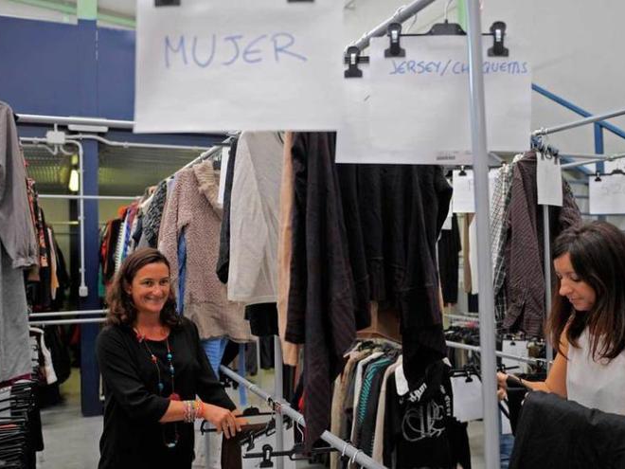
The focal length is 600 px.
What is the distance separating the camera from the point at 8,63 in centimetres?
587

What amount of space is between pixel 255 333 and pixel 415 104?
115cm

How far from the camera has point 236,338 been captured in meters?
3.08

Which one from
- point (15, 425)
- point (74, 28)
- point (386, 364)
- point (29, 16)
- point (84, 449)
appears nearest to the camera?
point (15, 425)

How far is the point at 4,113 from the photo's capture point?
7.12ft

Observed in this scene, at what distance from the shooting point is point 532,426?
1.44 m

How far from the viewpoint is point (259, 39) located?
3.55 feet

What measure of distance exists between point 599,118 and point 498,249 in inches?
32.6

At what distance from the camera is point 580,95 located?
6.65m

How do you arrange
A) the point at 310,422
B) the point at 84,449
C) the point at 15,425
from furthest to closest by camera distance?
the point at 84,449, the point at 15,425, the point at 310,422

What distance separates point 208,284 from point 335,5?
225 centimetres

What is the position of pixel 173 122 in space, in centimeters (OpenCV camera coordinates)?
(-24, -19, 107)

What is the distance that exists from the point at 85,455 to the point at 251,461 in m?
2.83

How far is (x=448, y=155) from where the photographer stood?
1200 millimetres

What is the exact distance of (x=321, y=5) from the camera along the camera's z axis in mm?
1081

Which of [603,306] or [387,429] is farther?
[387,429]

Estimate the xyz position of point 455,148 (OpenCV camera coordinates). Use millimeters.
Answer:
(285, -171, 1188)

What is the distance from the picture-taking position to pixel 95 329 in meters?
6.13

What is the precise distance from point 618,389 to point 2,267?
6.50 ft

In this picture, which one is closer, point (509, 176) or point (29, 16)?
point (509, 176)

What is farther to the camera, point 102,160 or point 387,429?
point 102,160

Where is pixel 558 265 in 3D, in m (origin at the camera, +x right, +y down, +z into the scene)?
(0.67, 0.09, 1.61)

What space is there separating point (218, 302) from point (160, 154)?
13.0 ft
